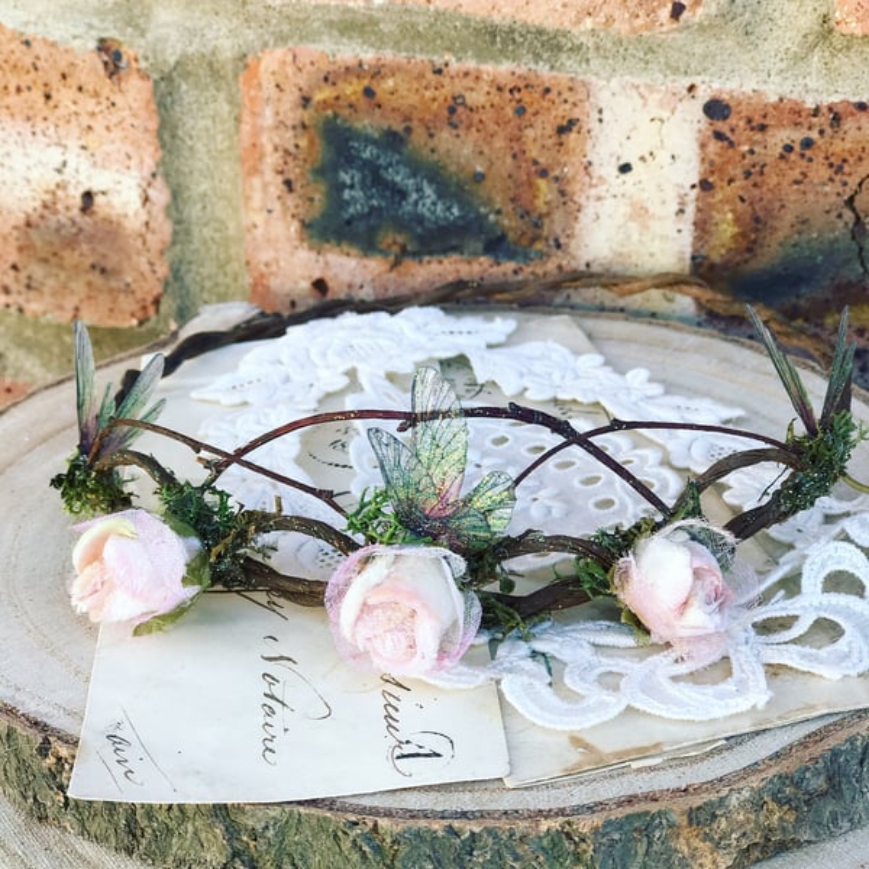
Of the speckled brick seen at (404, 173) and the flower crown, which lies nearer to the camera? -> flower crown
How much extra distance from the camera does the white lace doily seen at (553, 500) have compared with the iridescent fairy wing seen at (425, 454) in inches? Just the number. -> 2.8
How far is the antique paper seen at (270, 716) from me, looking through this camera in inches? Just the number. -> 16.0
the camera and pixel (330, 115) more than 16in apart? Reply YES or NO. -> YES
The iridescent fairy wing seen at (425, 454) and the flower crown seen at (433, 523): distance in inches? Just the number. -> 0.6
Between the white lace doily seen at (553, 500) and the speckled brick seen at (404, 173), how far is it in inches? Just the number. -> 5.7
